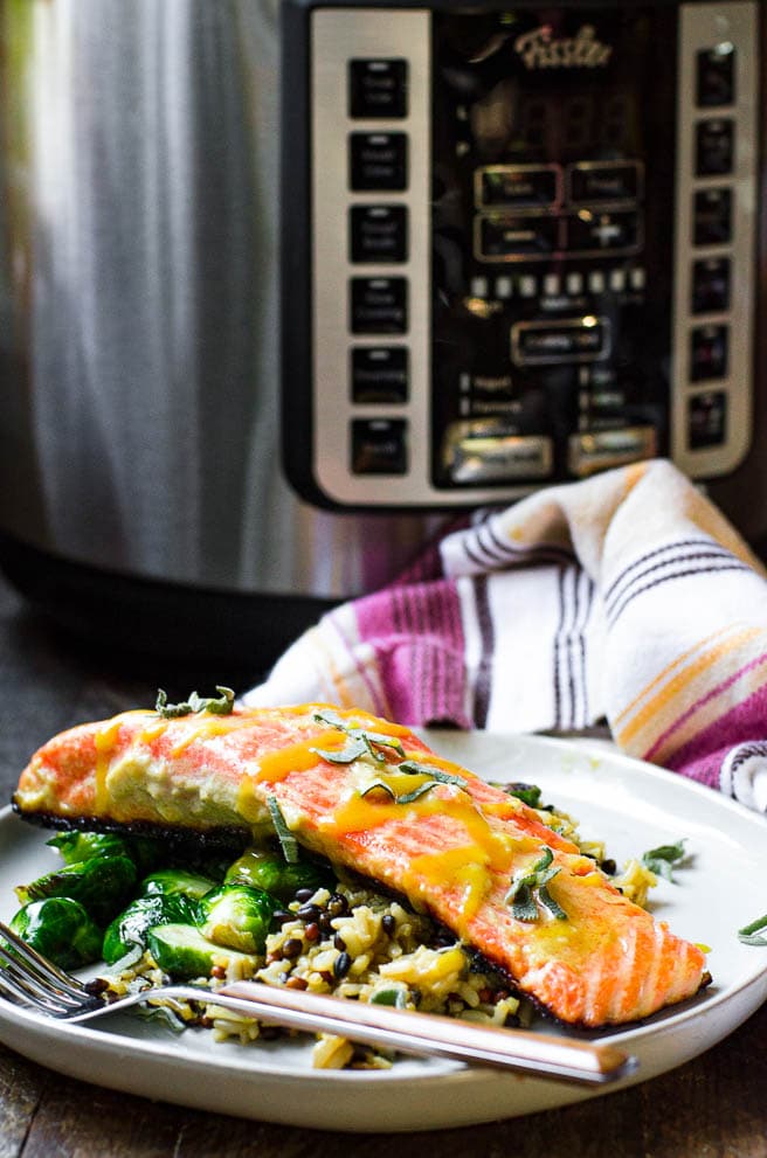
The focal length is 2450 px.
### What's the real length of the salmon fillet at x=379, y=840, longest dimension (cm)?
16.9cm

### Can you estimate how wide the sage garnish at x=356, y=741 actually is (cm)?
1.0cm

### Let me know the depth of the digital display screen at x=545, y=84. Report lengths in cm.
79.0cm

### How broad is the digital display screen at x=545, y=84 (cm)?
6.6cm

